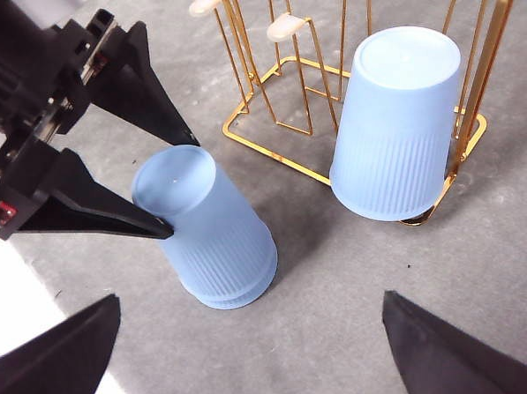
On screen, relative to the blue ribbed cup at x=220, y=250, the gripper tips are lower.
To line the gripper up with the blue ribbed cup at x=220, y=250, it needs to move 0.02 m left.
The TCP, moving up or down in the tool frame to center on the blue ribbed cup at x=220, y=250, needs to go 0.05 m down.
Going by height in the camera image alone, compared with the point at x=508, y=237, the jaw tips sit lower.
